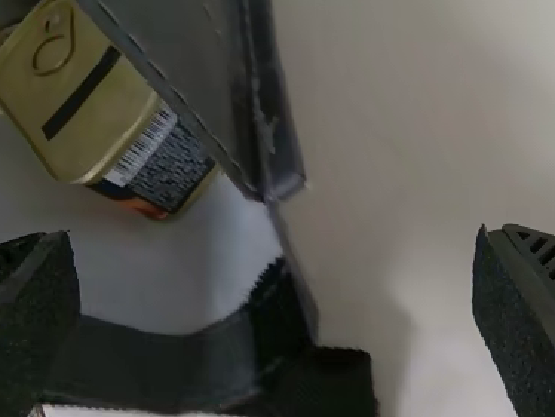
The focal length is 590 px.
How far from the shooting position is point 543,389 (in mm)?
81

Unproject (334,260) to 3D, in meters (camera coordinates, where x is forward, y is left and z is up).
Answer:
(0.202, -0.020, -0.018)

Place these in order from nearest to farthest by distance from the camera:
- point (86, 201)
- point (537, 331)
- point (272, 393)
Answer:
point (537, 331)
point (272, 393)
point (86, 201)

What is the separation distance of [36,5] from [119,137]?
12.2cm

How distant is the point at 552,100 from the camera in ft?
0.59

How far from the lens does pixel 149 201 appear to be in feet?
0.74

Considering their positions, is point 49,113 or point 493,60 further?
point 49,113

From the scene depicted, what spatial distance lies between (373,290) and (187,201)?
87mm

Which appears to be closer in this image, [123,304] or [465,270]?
[465,270]

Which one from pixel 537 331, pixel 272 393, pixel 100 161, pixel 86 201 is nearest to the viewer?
pixel 537 331

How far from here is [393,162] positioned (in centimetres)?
20.2

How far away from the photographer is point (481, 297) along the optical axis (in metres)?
0.11

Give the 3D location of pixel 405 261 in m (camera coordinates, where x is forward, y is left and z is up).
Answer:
(0.189, -0.042, -0.017)

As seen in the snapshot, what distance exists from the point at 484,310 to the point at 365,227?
0.09 m

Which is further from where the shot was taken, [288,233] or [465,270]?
[288,233]

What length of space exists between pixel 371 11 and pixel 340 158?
0.06m

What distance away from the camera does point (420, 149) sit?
0.20 m

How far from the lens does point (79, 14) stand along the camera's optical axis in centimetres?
24.2

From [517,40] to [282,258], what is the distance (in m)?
0.11

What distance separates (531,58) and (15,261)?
16.6 centimetres

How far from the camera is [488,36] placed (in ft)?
0.65

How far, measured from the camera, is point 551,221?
0.17m

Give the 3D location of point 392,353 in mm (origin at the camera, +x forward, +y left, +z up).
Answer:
(182, -36, -46)
